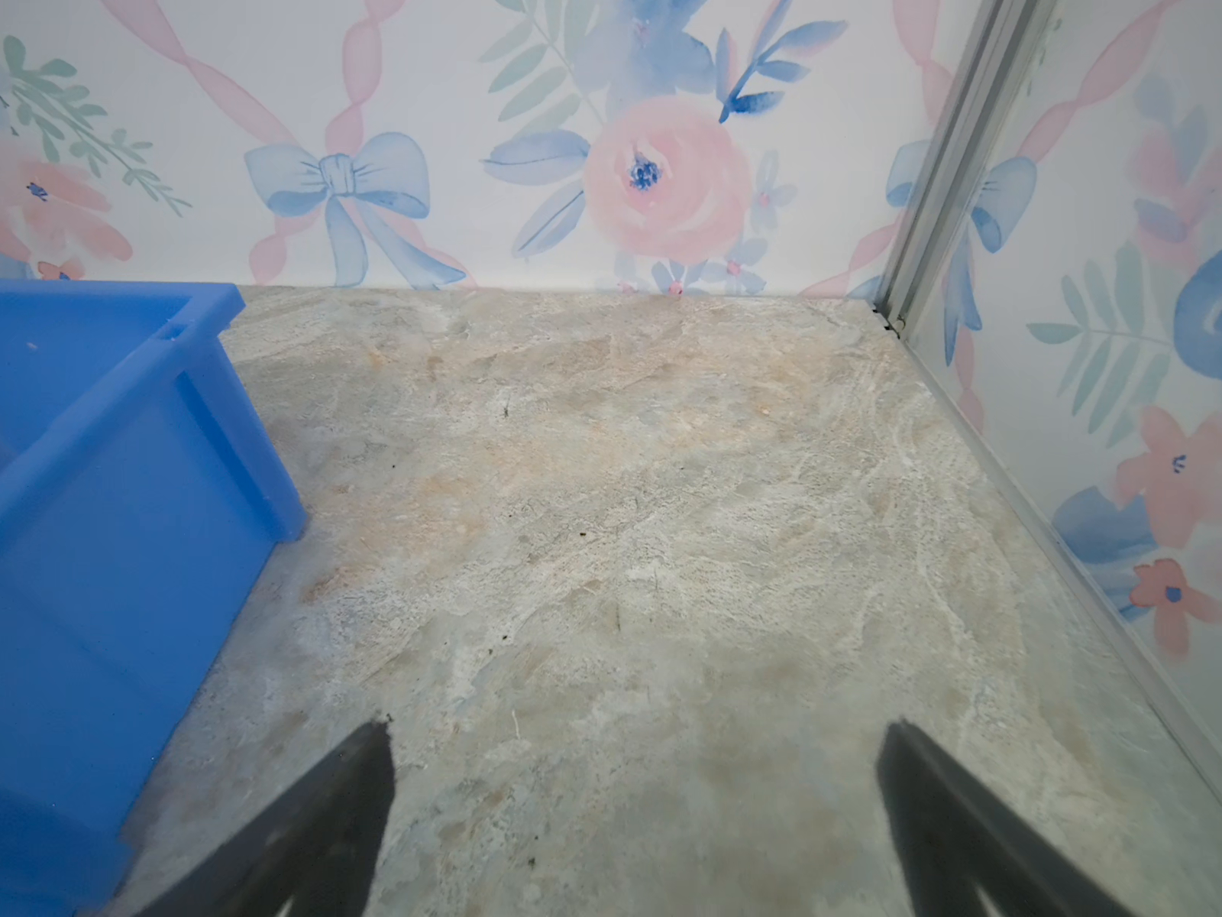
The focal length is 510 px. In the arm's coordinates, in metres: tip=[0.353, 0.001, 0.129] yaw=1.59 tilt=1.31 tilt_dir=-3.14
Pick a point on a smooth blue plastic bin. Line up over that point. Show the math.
Smooth blue plastic bin: at (124, 501)
Where the gripper would land: (618, 897)
Offset right in the picture: about -0.170 m
Offset up in the picture: about 0.085 m
Picture right, in the arm's axes = (cos(yaw), sin(yaw)) = (cos(1.59), sin(1.59)) = (-0.019, 1.000)
Picture up, in the arm's axes = (-sin(yaw), cos(yaw)) = (-1.000, -0.019)
Move = offset right * picture right + offset up * picture up = -0.170 * (-0.019, 1.000) + 0.085 * (-1.000, -0.019) = (-0.082, -0.172) m
New position = tip + move = (0.353, 0.001) + (-0.082, -0.172) = (0.271, -0.171) m
Distance to move = sqrt((-0.082)^2 + (-0.172)^2) = 0.191 m
Lined up already (within 0.02 m)? 0.191 >= 0.02, so no
